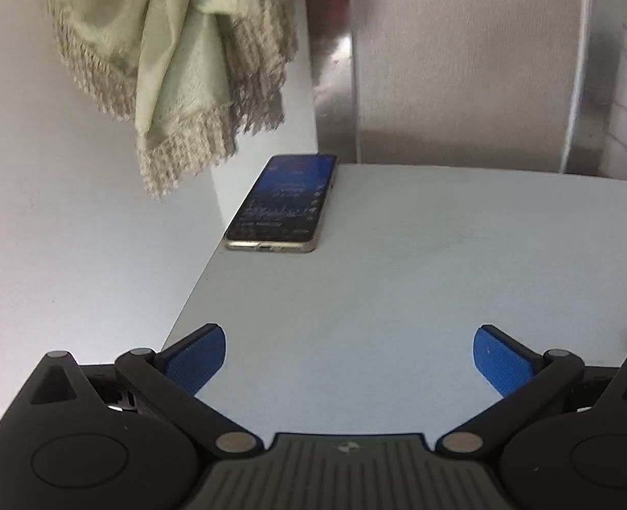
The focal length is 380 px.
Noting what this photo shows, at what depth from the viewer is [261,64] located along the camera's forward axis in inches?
11.81

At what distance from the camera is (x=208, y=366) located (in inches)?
5.13

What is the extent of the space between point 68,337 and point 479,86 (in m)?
0.526

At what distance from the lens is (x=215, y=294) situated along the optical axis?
10.79 inches

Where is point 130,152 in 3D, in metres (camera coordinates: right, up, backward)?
(-0.187, 0.101, -0.349)

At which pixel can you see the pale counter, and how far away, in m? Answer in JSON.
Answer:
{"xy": [403, 287], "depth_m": 0.262}

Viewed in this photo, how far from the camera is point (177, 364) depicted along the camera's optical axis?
4.29 inches

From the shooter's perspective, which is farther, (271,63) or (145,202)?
(145,202)

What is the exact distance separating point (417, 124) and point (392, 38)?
4.45 inches

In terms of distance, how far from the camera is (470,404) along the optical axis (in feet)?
0.603

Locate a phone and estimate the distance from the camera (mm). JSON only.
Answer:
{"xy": [282, 204], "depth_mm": 347}

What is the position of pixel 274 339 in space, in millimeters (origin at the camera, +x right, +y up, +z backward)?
(-25, -53, -237)

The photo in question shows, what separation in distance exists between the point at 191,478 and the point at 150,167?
0.308m

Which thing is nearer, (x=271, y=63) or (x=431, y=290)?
(x=431, y=290)

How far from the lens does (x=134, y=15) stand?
243mm

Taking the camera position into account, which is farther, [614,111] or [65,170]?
[614,111]

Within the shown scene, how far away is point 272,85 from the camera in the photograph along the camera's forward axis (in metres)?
0.328

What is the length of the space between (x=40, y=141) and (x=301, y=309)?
0.249 m

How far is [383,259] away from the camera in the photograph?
11.30 inches
